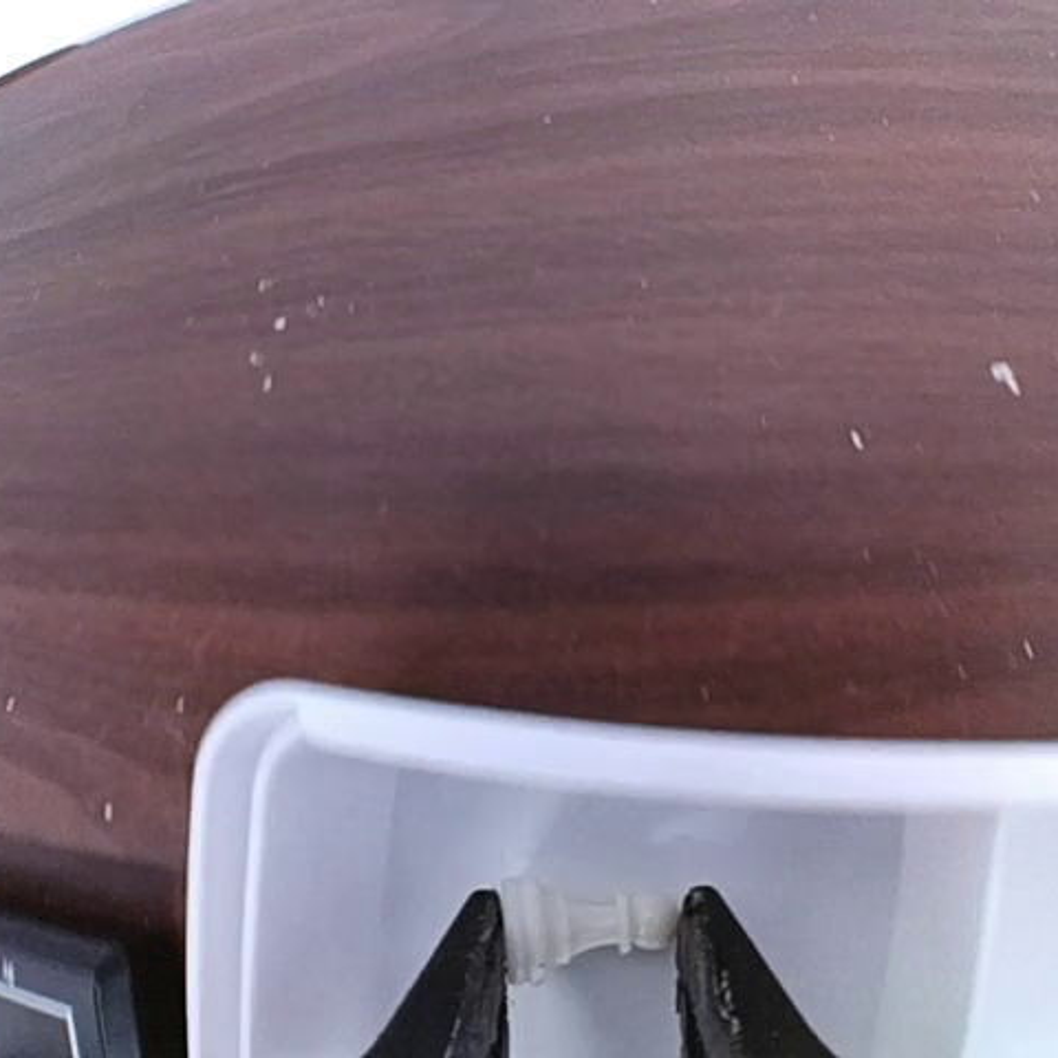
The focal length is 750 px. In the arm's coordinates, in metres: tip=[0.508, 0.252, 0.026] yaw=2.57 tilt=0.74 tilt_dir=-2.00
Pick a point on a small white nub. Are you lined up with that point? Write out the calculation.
Small white nub: at (549, 926)
Where the gripper would land, going straight down: (601, 913)
Error right in the image: about -0.008 m
Error up in the image: about -0.001 m
Image right, in the arm's axes = (cos(yaw), sin(yaw)) = (cos(2.57), sin(2.57)) = (-0.841, 0.541)
Image up, in the arm's axes = (-sin(yaw), cos(yaw)) = (-0.541, -0.841)
Move = error right * image right + error up * image up = -0.008 * (-0.841, 0.541) + (-0.001) * (-0.541, -0.841) = (0.007, -0.003) m
Goal = tip + move = (0.508, 0.252) + (0.007, -0.003) = (0.515, 0.249) m
Distance to move = sqrt(0.007^2 + (-0.003)^2) = 0.008 m
Lined up (within 0.02 m)? 0.008 < 0.02, so yes
